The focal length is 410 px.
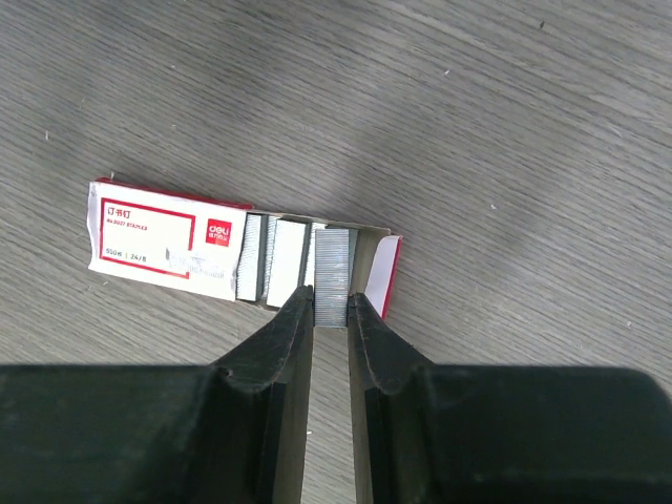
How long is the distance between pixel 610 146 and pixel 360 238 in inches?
3.83

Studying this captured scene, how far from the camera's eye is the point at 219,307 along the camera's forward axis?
0.182 m

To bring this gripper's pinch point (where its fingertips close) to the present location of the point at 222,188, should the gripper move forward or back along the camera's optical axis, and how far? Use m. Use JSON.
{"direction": "forward", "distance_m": 0.023}

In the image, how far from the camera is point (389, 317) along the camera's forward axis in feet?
0.563

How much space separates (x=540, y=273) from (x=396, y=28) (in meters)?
0.108

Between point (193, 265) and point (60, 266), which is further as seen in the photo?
point (60, 266)

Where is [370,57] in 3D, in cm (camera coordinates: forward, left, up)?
(15.5, -1.2, 7.4)

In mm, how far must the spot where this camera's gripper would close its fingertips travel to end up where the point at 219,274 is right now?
49

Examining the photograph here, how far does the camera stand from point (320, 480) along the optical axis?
191mm

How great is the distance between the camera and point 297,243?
0.162 meters

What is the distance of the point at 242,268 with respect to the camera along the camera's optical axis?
6.57 inches

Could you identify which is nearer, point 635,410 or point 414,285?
point 635,410

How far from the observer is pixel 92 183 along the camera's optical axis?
6.59 inches

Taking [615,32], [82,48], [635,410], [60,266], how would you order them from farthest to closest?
[60,266], [82,48], [615,32], [635,410]

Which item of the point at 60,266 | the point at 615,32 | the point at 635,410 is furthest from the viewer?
the point at 60,266

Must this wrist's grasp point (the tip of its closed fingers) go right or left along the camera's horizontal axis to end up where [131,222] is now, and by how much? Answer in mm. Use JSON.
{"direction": "left", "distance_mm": 82}

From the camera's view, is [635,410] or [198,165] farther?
[198,165]

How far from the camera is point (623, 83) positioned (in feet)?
0.474

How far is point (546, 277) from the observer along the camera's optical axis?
16.0 centimetres

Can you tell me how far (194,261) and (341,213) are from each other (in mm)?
63

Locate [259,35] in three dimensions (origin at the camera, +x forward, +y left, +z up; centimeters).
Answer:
(15.9, 3.0, 8.4)

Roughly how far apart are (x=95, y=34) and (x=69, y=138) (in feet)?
0.147

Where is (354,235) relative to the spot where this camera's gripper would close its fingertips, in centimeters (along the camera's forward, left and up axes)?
(1.2, -0.9, 2.4)

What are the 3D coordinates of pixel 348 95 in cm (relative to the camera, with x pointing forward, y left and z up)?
(15.8, -0.4, 6.0)

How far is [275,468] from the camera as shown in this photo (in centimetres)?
6.4

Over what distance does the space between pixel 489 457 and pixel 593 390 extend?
0.035 ft

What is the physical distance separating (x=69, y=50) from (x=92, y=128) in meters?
0.032
